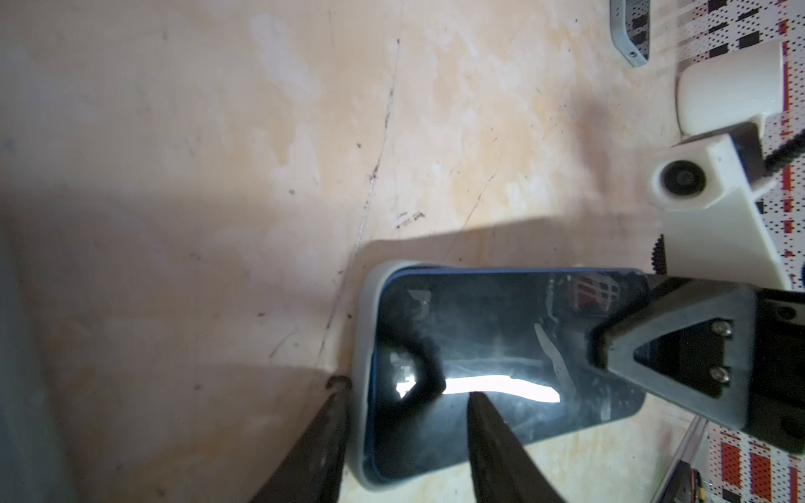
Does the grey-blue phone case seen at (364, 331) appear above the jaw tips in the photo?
yes
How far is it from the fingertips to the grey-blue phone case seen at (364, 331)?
2.9cm
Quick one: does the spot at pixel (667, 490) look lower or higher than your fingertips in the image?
lower
